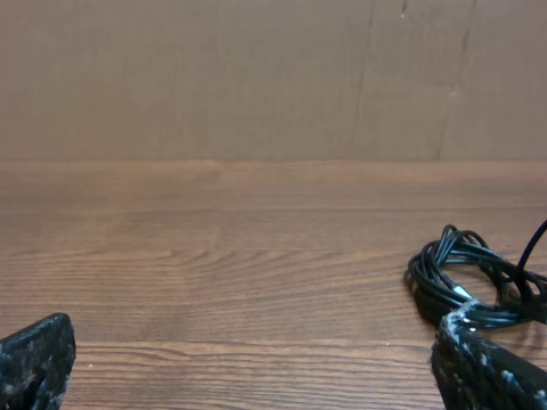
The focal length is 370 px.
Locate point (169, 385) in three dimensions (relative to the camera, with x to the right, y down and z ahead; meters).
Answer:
(-0.076, 0.131, 0.264)

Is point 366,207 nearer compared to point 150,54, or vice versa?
point 366,207

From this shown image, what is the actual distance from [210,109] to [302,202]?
216mm

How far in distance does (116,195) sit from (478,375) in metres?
0.506

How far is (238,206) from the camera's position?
484 mm

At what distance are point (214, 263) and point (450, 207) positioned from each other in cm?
31.5

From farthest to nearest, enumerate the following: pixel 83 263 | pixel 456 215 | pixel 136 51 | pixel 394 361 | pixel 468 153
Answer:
1. pixel 468 153
2. pixel 136 51
3. pixel 456 215
4. pixel 83 263
5. pixel 394 361

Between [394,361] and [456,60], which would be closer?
[394,361]

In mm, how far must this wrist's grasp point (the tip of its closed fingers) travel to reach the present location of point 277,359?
209

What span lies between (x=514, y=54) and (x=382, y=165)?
0.807 feet

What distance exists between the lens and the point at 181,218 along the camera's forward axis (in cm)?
45.7

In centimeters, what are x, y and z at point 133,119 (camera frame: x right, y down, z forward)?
(-22.2, -13.7, 57.9)

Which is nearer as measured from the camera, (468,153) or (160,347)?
(160,347)

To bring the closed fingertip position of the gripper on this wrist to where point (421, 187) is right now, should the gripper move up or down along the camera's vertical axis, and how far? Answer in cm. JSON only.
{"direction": "up", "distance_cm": 5.9}

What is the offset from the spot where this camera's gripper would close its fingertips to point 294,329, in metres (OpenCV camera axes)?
(0.022, 0.071, 0.216)

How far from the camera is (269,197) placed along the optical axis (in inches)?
19.96

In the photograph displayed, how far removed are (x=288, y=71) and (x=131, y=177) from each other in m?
0.286

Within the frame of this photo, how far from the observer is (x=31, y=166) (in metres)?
0.585

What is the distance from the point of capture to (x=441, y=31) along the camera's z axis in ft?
1.763

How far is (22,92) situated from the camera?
1.815ft

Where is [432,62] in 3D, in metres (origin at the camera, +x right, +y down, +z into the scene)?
(0.236, -0.213, 0.557)

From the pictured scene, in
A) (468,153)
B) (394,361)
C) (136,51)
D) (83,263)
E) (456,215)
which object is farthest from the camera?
(468,153)

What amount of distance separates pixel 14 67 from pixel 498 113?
751 mm

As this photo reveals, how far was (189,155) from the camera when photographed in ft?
2.006

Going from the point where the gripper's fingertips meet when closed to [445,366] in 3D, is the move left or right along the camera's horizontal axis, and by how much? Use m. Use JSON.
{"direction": "right", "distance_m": 0.047}

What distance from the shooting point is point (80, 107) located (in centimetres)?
56.8

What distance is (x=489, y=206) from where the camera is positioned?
19.41 inches
